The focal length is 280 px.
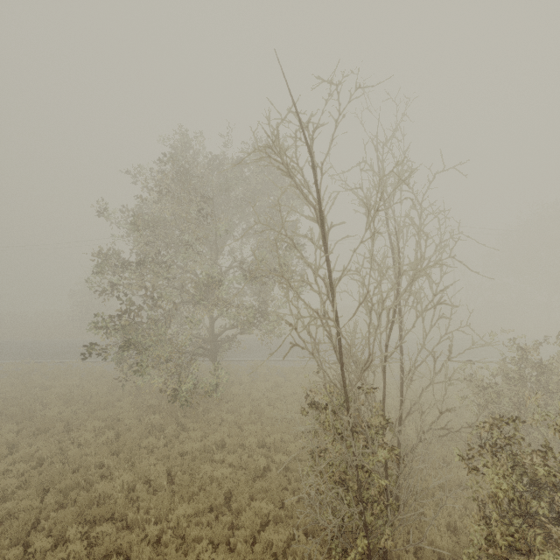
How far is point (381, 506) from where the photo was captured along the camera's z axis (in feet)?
20.1

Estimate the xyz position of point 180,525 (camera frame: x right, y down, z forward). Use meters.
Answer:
(-2.70, 6.67, 7.61)

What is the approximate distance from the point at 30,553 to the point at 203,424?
19.5 ft

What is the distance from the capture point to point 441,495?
20.4ft

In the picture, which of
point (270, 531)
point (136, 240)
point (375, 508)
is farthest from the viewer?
point (136, 240)

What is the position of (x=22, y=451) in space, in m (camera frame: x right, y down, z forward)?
(-9.75, 6.51, 10.59)

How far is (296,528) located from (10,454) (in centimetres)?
1185

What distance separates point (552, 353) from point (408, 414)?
2335cm

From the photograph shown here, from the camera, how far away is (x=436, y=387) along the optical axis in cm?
1673

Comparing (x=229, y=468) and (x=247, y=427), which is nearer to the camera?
(x=229, y=468)

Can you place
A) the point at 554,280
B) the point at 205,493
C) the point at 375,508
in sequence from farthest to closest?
the point at 554,280 → the point at 205,493 → the point at 375,508

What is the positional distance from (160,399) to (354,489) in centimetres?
1213

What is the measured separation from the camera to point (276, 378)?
17.4 metres

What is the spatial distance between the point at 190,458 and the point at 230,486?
2.30m

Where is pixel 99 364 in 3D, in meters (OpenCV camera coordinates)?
(-14.07, 6.57, 21.80)

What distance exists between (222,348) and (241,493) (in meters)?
11.0

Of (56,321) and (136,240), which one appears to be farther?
(56,321)

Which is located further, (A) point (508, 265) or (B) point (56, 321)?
(B) point (56, 321)

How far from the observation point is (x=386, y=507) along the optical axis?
20.7ft

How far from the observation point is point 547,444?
5320 mm

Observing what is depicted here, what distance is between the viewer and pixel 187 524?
7.79 m

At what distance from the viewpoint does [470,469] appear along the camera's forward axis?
4957 millimetres

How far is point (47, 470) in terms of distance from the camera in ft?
32.3
